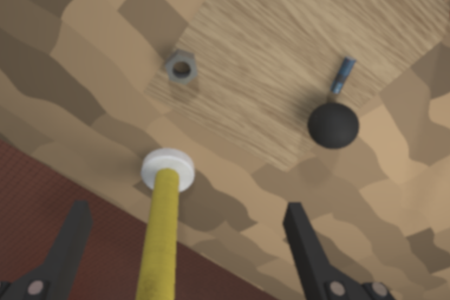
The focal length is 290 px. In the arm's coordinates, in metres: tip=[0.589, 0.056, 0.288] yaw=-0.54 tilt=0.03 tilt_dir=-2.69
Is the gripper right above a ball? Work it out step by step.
Ball: pixel (333, 125)
Where the gripper would land: (193, 31)
Offset right in the picture ~ 0.185 m
Offset up in the picture ~ -0.101 m
Picture right, in the arm's axes = (cos(yaw), sin(yaw)) = (cos(-0.54), sin(-0.54)) = (0.858, -0.514)
Picture up, in the arm's axes = (-sin(yaw), cos(yaw)) = (0.514, 0.858)
Move = offset right * picture right + offset up * picture up = 0.185 * (0.858, -0.514) + (-0.101) * (0.514, 0.858) = (0.107, -0.182) m
New position = tip + move = (0.589, 0.056) + (0.107, -0.182) = (0.696, -0.126) m
Length of the move = sqrt(0.107**2 + (-0.182)**2) = 0.211 m
Lined up (within 0.02 m)? 0.211 >= 0.02, so no
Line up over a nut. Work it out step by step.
Nut: pixel (178, 75)
Where the gripper would land: (193, 31)
Offset right in the picture ~ -0.019 m
Offset up in the picture ~ -0.056 m
Picture right, in the arm's axes = (cos(yaw), sin(yaw)) = (cos(-0.54), sin(-0.54)) = (0.858, -0.514)
Picture up, in the arm's axes = (-sin(yaw), cos(yaw)) = (0.514, 0.858)
Move = offset right * picture right + offset up * picture up = -0.019 * (0.858, -0.514) + (-0.056) * (0.514, 0.858) = (-0.045, -0.038) m
New position = tip + move = (0.589, 0.056) + (-0.045, -0.038) = (0.544, 0.018) m
Length of the move = sqrt((-0.045)**2 + (-0.038)**2) = 0.059 m
Already lined up (within 0.02 m)? 0.059 >= 0.02, so no
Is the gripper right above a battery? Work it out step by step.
Battery: pixel (343, 75)
Where the gripper would land: (193, 31)
Offset right in the picture ~ 0.200 m
Offset up in the picture ~ -0.050 m
Picture right, in the arm's axes = (cos(yaw), sin(yaw)) = (cos(-0.54), sin(-0.54)) = (0.858, -0.514)
Picture up, in the arm's axes = (-sin(yaw), cos(yaw)) = (0.514, 0.858)
Move = offset right * picture right + offset up * picture up = 0.200 * (0.858, -0.514) + (-0.050) * (0.514, 0.858) = (0.146, -0.146) m
New position = tip + move = (0.589, 0.056) + (0.146, -0.146) = (0.735, -0.090) m
Length of the move = sqrt(0.146**2 + (-0.146)**2) = 0.206 m
Lined up (within 0.02 m)? 0.206 >= 0.02, so no
